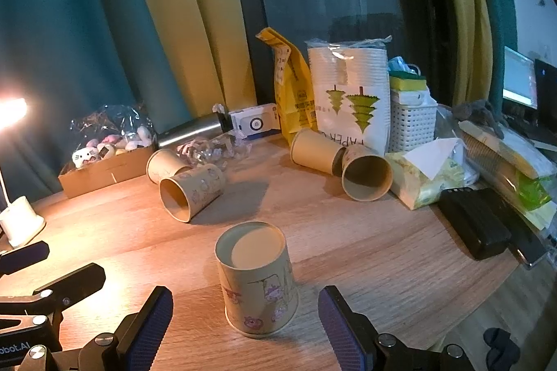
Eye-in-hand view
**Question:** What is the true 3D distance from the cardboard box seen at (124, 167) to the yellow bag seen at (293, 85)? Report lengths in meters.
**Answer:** The distance is about 0.406 m.

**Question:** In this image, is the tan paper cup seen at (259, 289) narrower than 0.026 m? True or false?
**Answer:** false

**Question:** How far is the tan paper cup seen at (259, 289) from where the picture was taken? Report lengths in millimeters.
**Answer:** Close to 178 mm.

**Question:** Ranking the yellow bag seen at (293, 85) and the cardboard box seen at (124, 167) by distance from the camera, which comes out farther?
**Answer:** The cardboard box.

